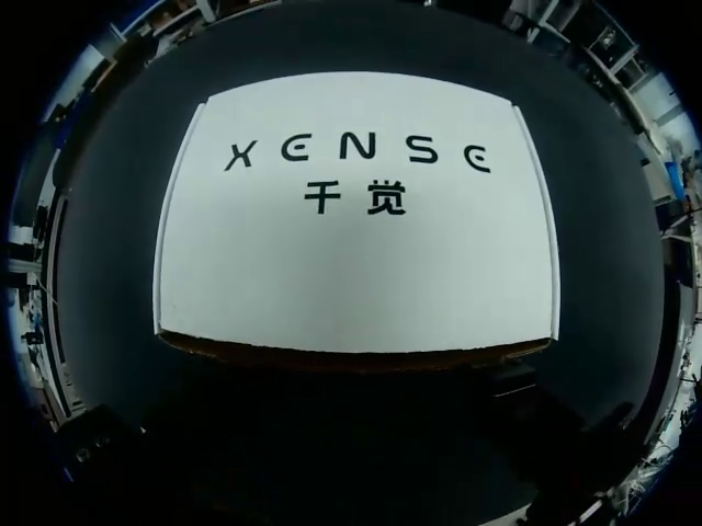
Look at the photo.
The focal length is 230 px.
* **camera depth of the spot at pixel [534, 130]:** 14 cm
* **lens-to-spot at pixel [547, 354] distance:** 12 cm
* **3D dist the spot at pixel [547, 354] to the spot at pixel [534, 130]:** 20 cm
